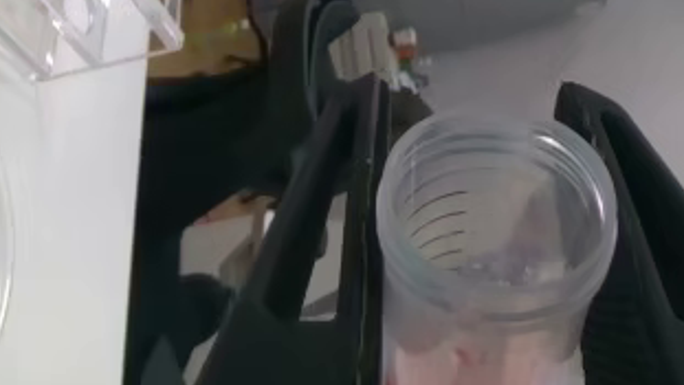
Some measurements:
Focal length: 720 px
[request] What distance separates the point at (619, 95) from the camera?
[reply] The depth is 334.7 centimetres.
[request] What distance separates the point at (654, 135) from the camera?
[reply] The depth is 321.5 centimetres.
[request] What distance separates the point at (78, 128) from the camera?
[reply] The depth is 37.2 centimetres.
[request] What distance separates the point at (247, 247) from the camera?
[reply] The depth is 204.6 centimetres.
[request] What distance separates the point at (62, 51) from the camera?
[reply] The depth is 36.8 centimetres.
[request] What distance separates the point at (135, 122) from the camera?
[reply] The depth is 43.1 centimetres.
